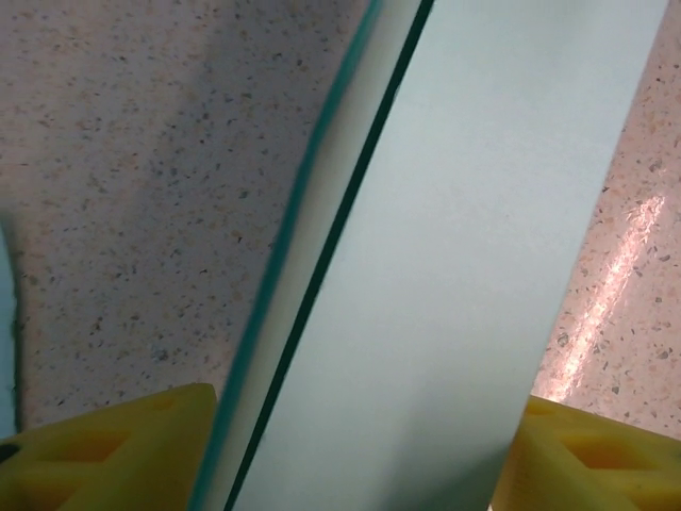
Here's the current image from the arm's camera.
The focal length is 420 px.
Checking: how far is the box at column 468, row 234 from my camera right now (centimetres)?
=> 6.9
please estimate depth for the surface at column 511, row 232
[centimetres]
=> 6.9
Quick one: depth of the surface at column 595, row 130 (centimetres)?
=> 6.8
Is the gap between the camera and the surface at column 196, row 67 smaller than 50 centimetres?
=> yes
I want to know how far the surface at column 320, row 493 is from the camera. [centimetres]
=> 7.0
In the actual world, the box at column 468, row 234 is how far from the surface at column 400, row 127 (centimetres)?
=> 2.1
